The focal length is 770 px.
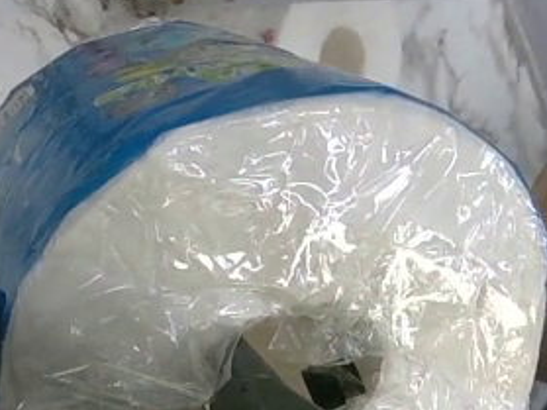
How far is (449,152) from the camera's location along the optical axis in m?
0.148

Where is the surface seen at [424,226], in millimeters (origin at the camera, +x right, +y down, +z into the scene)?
(27, 4, 150)

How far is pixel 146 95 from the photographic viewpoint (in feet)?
0.471

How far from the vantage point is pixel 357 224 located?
0.470ft

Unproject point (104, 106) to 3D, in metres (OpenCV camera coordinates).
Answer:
(-0.032, -0.019, 0.146)

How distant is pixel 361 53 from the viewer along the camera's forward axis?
482 mm

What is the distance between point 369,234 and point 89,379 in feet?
0.187

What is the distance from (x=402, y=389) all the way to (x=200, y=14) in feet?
1.216

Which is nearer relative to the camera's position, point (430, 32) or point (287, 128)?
point (287, 128)

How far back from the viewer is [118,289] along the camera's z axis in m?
0.126

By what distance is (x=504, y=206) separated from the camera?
0.516 feet

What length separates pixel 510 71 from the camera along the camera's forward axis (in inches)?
31.74

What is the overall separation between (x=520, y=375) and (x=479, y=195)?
0.043 metres

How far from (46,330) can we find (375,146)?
0.066 meters

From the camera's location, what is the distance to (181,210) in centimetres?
12.7

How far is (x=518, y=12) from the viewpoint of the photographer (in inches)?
31.16

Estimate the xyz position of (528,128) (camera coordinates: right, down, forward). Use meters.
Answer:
(0.259, -0.078, 0.854)

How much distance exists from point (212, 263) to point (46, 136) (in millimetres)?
50
